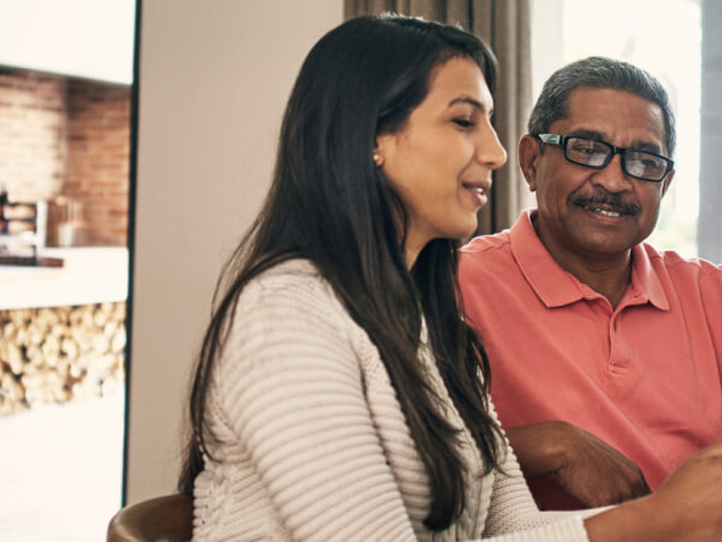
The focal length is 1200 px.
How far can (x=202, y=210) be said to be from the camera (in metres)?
3.06

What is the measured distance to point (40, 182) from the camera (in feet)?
23.3

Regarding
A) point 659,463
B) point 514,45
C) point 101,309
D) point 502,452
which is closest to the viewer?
point 502,452

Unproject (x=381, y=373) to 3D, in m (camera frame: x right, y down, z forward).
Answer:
(0.02, 0.09, 1.03)

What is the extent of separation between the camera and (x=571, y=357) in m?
1.63

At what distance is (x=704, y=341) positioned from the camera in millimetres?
1708

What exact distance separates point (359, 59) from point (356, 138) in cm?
8

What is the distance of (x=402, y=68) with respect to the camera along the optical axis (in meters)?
1.11

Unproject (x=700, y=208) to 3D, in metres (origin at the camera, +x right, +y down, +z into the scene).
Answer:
(0.77, -0.14, 2.74)

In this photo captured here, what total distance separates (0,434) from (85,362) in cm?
72

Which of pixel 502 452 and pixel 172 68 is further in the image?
pixel 172 68

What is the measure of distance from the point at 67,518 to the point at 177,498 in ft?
9.97

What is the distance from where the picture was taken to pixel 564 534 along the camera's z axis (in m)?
0.97

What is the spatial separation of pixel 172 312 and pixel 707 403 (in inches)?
68.4

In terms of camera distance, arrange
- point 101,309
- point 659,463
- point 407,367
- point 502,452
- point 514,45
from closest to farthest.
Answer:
point 407,367 → point 502,452 → point 659,463 → point 514,45 → point 101,309

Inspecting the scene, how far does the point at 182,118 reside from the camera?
307cm

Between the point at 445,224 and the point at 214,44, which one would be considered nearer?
the point at 445,224

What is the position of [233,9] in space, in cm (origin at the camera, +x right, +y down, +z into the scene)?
(-32, -66, 300)

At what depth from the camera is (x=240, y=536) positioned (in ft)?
3.43

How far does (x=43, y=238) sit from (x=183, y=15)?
12.3 feet

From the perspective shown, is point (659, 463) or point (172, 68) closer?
point (659, 463)

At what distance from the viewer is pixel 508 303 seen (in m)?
1.67

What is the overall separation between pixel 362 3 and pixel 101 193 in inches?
185
